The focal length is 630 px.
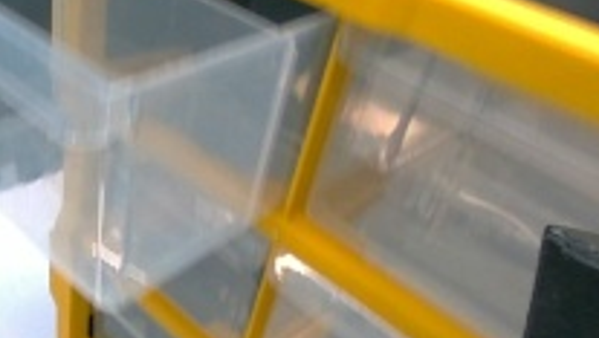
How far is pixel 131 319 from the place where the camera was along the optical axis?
0.330 meters

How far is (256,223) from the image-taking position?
251mm

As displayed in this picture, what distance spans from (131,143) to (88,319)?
27.9 cm

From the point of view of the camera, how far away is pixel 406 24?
0.606 feet

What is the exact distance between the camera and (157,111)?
152 millimetres

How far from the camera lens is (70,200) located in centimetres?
16.9

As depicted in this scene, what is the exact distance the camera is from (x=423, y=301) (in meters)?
0.225

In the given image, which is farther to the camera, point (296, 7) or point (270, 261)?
point (270, 261)

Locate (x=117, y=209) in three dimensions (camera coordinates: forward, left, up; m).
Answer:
(0.164, 0.049, -0.011)

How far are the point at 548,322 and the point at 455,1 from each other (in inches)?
4.06

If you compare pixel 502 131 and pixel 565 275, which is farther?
pixel 502 131

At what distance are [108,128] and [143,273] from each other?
2.62 inches

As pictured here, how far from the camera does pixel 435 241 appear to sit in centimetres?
21.5

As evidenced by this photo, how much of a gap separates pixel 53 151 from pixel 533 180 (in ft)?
0.438

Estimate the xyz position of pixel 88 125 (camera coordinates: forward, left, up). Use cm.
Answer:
(13.8, 4.8, 1.0)

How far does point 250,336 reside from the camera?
0.281 metres

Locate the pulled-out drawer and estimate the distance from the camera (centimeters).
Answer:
(73, 85), 14.0 centimeters

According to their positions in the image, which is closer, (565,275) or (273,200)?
(565,275)
